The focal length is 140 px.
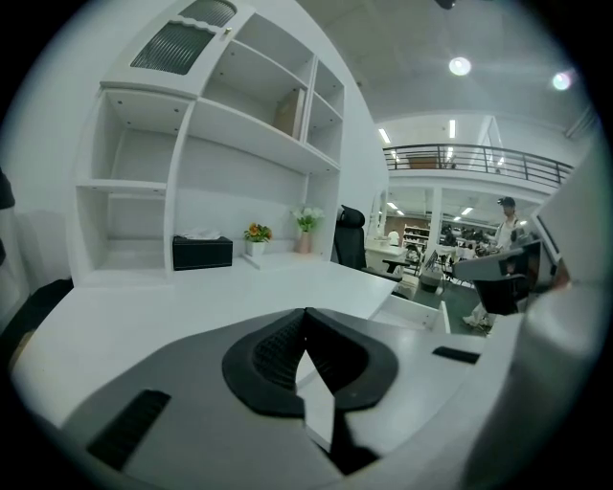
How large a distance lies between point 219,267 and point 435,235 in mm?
4513

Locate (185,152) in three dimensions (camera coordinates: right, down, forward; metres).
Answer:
(-0.469, -0.351, 0.418)

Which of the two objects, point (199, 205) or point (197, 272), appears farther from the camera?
point (199, 205)

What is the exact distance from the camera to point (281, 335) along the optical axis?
0.076m

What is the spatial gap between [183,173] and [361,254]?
136.3cm

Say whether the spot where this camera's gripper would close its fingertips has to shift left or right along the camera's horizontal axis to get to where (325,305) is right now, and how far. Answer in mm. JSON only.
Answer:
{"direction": "right", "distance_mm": 43}

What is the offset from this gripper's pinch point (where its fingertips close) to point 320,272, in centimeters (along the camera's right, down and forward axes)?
(5.8, 7.5, 47.8)

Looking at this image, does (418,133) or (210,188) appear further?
(418,133)

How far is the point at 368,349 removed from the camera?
0.054 meters

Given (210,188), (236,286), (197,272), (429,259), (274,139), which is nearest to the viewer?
(236,286)

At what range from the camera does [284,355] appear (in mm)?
77

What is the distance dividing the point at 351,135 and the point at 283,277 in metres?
1.409

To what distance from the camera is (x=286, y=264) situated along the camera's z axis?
0.625m

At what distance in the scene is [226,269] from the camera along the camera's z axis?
476mm

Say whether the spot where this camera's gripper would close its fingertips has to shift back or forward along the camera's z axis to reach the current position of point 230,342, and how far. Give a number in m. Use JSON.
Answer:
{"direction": "back", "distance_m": 0.049}

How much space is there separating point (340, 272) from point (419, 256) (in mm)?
4060

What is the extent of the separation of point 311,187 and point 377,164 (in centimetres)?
146.7

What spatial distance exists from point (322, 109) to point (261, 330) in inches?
36.71

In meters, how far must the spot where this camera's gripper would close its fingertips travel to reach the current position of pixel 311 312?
0.013

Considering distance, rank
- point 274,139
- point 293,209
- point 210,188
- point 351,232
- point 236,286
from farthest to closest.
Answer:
point 351,232, point 293,209, point 210,188, point 274,139, point 236,286

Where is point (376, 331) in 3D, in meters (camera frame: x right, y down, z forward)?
(0.041, 0.051, 0.069)

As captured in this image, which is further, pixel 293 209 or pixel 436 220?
pixel 436 220

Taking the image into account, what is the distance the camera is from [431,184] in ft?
9.478

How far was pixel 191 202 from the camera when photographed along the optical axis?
19.06 inches

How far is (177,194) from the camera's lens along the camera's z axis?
0.440m

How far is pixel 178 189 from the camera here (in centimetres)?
43.7

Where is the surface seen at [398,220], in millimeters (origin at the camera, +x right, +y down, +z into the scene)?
(3266, -720, 4450)
